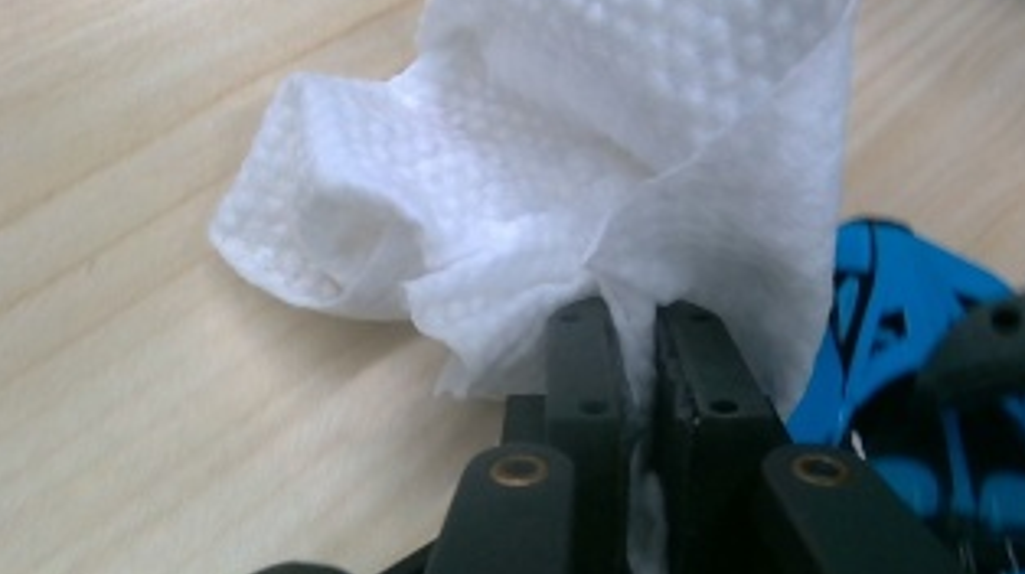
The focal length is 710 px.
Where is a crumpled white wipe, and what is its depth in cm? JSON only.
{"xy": [605, 135], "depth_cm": 9.6}
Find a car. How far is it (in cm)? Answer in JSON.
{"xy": [984, 448], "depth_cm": 10.3}
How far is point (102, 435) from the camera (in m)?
0.097
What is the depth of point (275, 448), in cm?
10.1
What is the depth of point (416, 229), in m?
0.093
